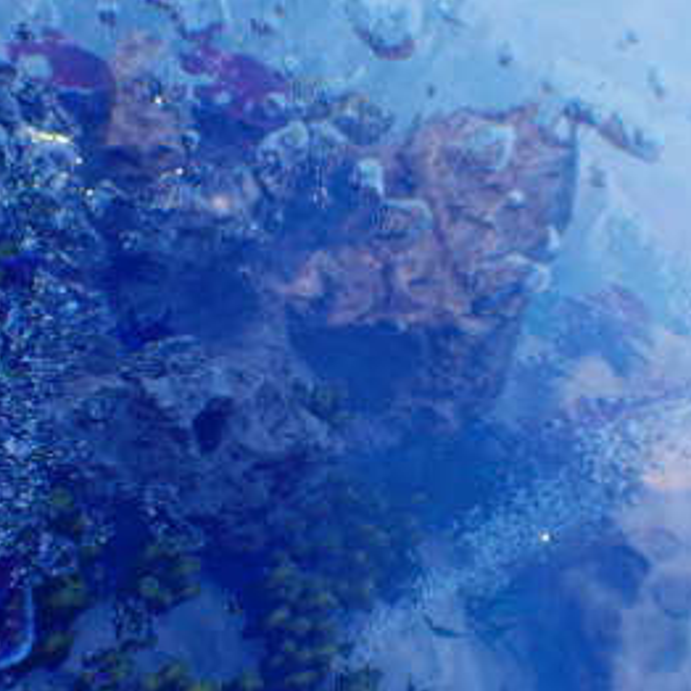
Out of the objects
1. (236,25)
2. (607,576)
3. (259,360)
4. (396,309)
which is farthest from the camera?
(236,25)

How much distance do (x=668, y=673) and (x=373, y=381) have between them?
489cm

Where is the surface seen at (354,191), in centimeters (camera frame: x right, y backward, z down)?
(10, -1075, -190)

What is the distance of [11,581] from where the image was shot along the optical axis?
502 cm

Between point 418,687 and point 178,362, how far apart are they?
195 inches

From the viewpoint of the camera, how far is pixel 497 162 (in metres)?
8.98

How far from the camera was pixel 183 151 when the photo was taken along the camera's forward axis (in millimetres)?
7394

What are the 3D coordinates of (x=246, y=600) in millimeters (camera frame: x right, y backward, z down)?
(-866, -7176, 2227)

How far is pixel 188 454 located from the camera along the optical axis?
6.26 meters

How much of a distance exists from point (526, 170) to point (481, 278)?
119 cm

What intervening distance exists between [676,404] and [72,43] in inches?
370

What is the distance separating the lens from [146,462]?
616 cm

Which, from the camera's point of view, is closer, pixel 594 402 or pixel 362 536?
pixel 362 536

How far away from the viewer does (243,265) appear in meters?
9.19

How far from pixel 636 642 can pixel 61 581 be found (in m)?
7.37

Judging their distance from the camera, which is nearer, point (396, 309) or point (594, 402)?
point (396, 309)

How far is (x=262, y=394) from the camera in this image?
678cm

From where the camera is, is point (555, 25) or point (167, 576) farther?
point (555, 25)

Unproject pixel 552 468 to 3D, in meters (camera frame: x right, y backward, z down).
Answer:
(3.19, -13.06, 1.94)

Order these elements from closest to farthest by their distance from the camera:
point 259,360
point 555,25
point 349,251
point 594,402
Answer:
point 259,360, point 349,251, point 594,402, point 555,25

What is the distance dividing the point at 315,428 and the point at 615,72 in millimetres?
31035

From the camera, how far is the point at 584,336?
14329 mm

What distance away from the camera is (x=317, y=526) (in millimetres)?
8763
